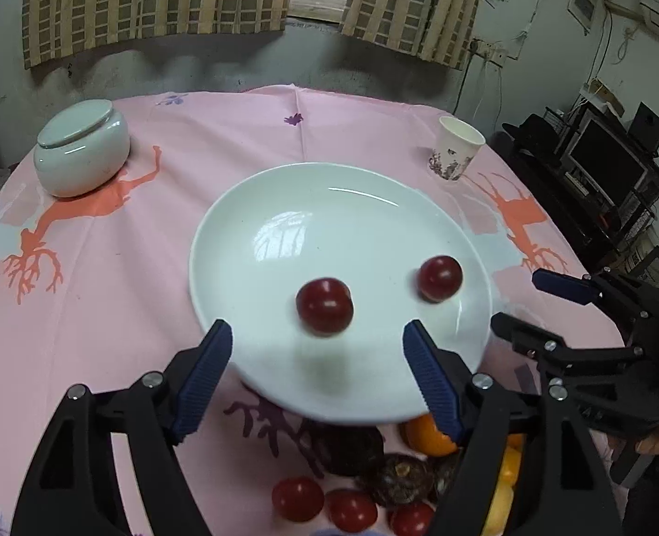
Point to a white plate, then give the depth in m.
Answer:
(363, 184), 0.304 m

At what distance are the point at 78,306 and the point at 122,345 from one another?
60 millimetres

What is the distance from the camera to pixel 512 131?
99.1 centimetres

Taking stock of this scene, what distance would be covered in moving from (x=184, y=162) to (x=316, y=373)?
27.2 centimetres

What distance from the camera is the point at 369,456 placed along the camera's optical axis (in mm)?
147

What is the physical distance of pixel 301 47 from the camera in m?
0.72

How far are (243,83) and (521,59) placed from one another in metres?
1.21

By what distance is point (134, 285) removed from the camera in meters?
0.20

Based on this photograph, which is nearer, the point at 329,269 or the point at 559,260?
the point at 329,269

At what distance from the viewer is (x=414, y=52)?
655 millimetres

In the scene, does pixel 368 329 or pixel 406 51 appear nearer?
pixel 368 329

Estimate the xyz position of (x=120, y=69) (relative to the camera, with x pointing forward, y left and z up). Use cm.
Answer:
(56.8, 67.6, 63.0)

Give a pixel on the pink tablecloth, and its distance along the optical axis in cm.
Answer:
(129,278), 19.8 cm

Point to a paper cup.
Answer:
(456, 147)

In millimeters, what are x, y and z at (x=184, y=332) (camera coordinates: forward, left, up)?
(186, 105, -48)

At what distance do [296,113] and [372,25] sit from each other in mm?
556

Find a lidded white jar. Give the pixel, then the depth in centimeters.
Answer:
(81, 147), 19.9 centimeters

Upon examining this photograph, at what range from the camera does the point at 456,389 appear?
0.246ft

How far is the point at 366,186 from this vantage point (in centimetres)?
30.4

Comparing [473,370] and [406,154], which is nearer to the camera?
[473,370]

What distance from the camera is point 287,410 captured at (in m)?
0.17
